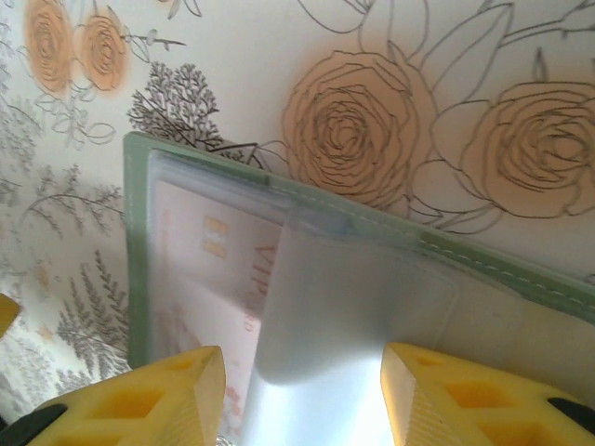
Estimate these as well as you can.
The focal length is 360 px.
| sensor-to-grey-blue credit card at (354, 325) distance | 3.6 inches |
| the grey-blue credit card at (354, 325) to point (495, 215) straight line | 1.7 inches |
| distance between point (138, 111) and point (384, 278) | 4.2 inches |
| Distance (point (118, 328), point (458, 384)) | 6.3 inches |
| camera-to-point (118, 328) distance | 6.9 inches |
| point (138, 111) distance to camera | 5.2 inches |
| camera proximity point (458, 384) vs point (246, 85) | Point (458, 384) |
